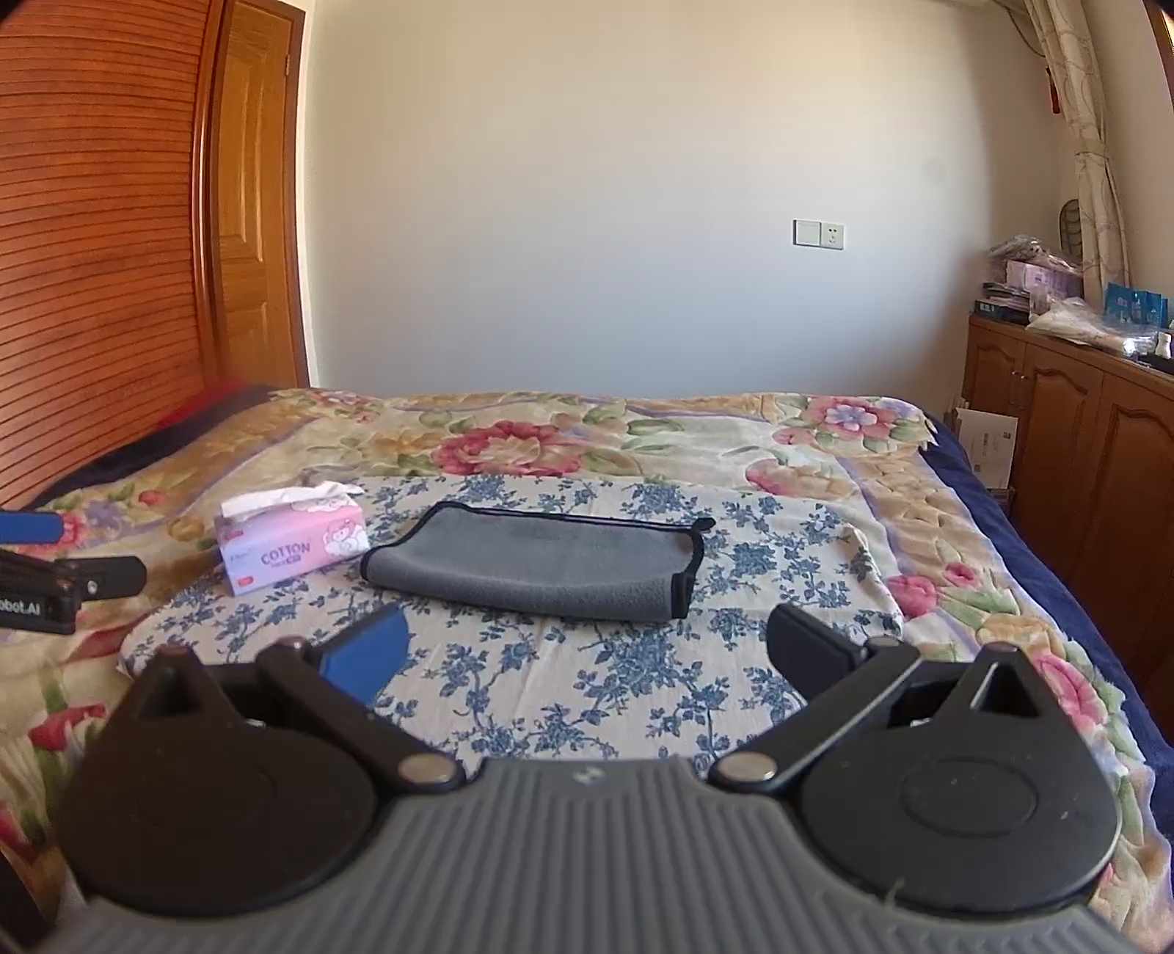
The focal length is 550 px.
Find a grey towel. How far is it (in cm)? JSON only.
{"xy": [544, 564], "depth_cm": 49.8}
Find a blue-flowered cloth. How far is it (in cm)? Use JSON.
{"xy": [495, 684], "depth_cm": 35.8}
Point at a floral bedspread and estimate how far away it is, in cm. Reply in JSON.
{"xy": [845, 461], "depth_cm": 81.0}
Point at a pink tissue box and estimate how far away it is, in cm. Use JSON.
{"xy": [287, 541], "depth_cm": 46.2}
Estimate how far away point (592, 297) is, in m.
1.741
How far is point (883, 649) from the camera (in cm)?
8.2
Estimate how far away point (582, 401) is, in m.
1.072
